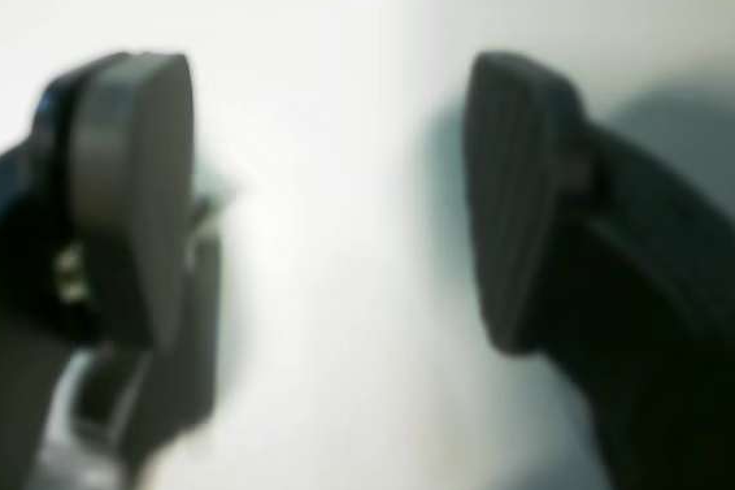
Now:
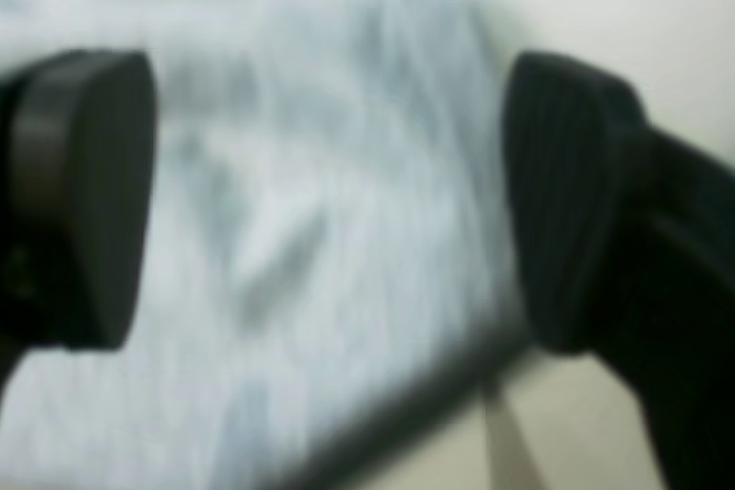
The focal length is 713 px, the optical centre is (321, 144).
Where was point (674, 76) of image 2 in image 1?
out of view
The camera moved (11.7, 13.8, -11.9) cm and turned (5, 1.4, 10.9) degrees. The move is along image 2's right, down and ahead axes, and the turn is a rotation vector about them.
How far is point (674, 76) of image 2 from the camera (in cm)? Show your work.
Same point in image 1: out of view, so can't triangulate
Depth ≈ 19.4 cm
